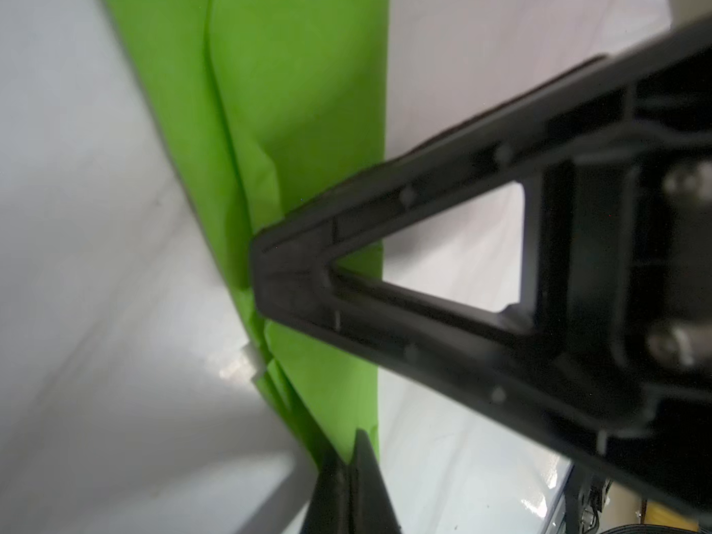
[request] State the up/down offset of the green paper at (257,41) from the gripper's pointing line in the gripper's frame. [inches]
[reply] Up: 3.7 inches
[request] fingertips to the green paper, forward component along the approach axis only in inches?
[reply] 0.6 inches
[request] By how much, and which way, is the green paper off to the side of the gripper in inches?
[reply] Left: 0.6 inches
